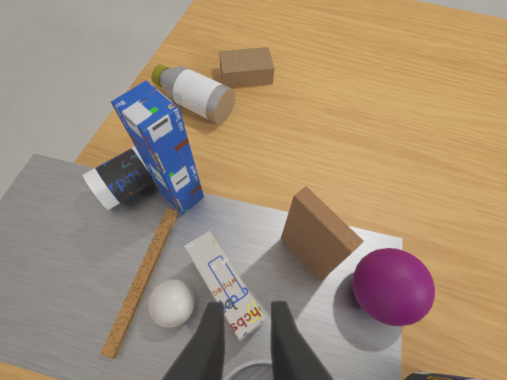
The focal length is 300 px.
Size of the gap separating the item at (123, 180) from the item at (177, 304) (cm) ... 11.2
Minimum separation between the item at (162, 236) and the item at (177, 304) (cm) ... 1.9
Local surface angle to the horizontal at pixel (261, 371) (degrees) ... 0
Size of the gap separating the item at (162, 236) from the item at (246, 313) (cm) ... 3.9
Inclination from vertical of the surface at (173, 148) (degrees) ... 0
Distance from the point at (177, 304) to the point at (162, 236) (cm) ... 9.1
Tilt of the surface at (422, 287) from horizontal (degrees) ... 22
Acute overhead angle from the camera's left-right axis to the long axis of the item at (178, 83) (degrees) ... 31
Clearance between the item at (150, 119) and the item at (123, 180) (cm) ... 0.5
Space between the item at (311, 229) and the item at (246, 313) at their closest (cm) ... 7.0
